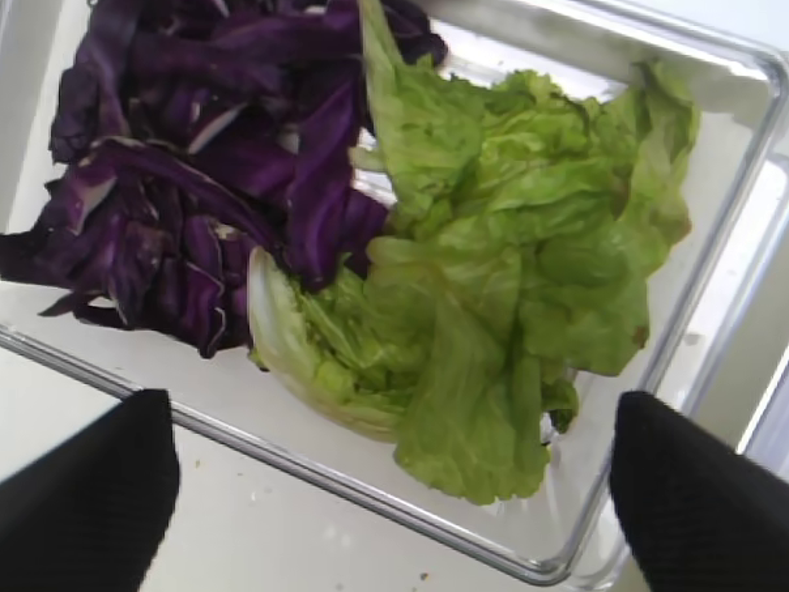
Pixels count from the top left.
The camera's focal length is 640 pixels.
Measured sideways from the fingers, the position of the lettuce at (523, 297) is 3 centimetres to the right.
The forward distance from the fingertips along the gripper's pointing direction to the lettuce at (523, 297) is 5 centimetres.
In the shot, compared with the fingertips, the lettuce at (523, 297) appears higher.
